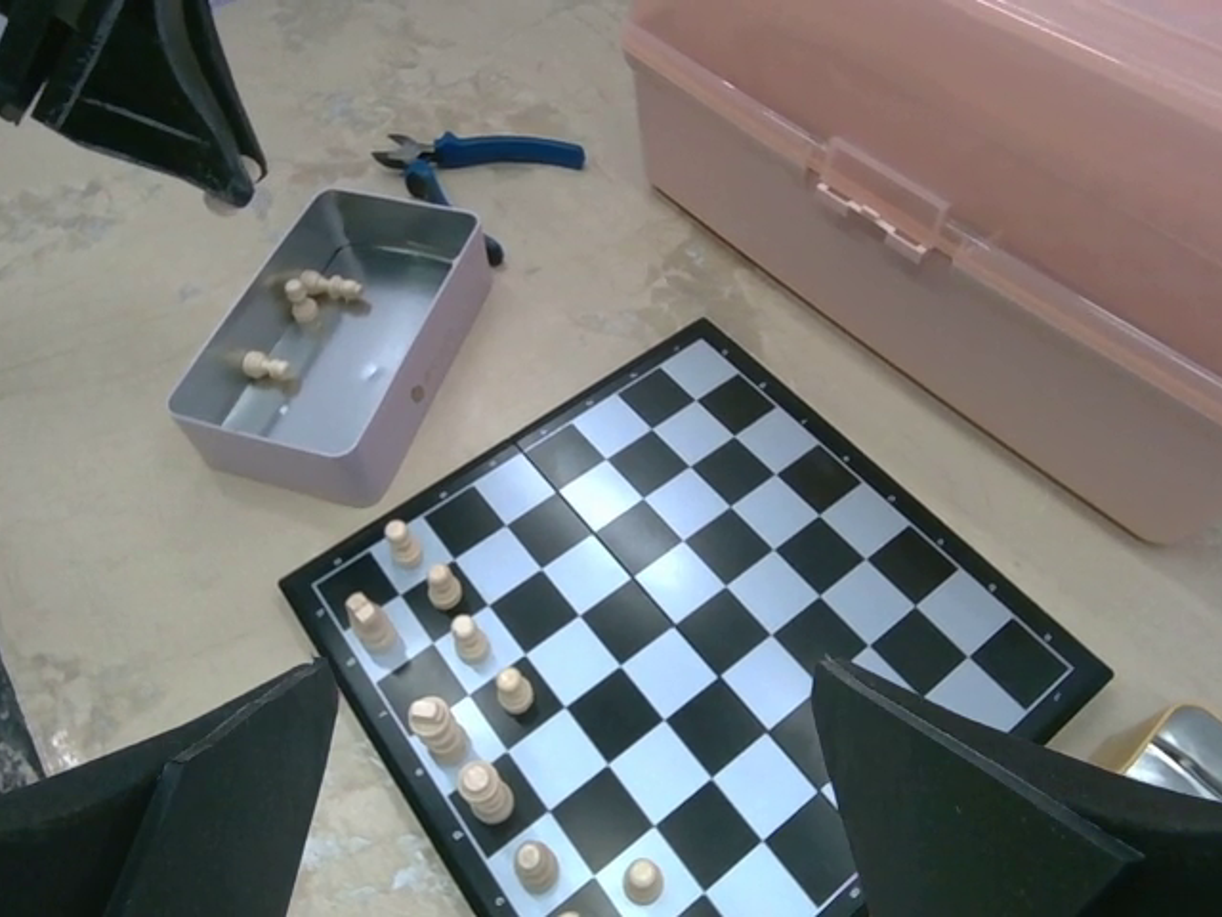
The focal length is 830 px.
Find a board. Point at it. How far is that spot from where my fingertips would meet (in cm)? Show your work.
Where the fingertips would meet: pixel (574, 673), depth ≈ 14.6 cm
Board: pixel (682, 545), depth ≈ 41.7 cm
Forward = object depth - fingertip depth = 41.7 - 14.6 = 27.1 cm
Right of the fingertips ≈ 5.0 cm
Down from the fingertips ≈ 0.3 cm
Total distance = √(forward² + right² + down²) = √(27.1² + 5.0² + 0.3²) = 27.6 cm
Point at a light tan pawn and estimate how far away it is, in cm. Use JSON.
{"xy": [485, 791], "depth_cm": 31.4}
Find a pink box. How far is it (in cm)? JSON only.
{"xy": [1159, 392], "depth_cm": 34.9}
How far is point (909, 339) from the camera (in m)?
0.458
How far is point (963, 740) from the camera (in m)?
0.097
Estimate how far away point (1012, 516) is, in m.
0.434
